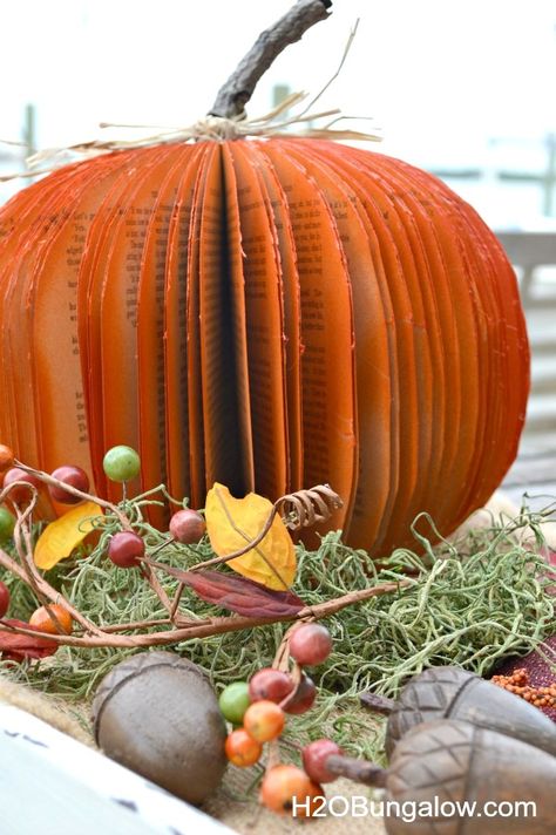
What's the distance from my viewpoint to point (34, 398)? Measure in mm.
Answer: Around 640 mm
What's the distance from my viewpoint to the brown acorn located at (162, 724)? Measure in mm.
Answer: Around 459 mm
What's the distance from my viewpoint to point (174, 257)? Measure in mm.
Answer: Around 608 mm
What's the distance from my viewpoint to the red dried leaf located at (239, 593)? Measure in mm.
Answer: Around 504 mm
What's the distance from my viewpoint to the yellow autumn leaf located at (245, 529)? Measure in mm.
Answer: Around 529 mm
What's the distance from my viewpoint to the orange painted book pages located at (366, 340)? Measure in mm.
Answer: Around 606 mm
